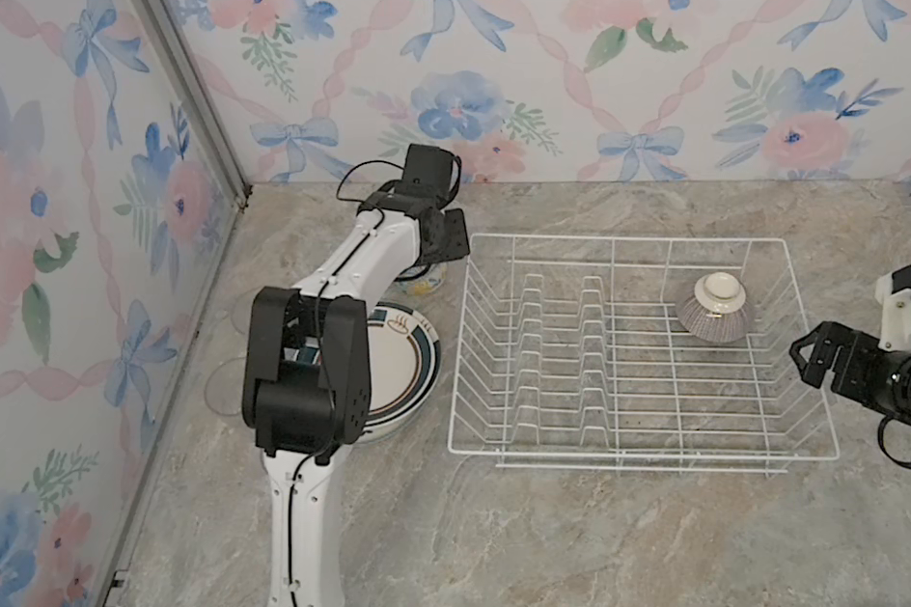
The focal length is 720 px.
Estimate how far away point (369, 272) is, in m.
0.660
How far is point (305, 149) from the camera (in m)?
1.206
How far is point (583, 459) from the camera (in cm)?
92.5
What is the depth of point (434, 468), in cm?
92.2
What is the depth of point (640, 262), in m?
1.128
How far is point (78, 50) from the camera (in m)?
0.849
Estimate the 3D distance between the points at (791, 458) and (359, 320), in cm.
60.7
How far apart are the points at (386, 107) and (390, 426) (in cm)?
50.4
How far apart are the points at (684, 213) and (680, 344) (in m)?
0.260
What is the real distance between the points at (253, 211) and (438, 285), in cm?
37.4
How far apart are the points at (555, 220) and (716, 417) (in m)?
0.410
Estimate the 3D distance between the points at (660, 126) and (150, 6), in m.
0.755
